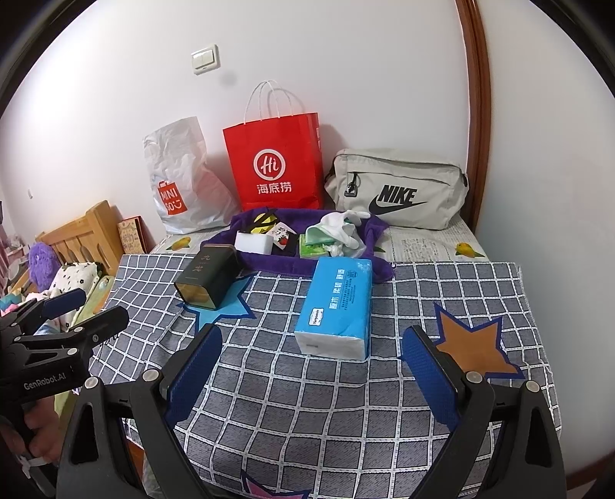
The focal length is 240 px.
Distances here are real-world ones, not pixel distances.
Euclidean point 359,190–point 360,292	12.5 in
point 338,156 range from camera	22.2 in
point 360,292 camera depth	12.5 in
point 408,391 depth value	9.2 in
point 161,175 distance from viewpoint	19.9 in
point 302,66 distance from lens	19.3 in
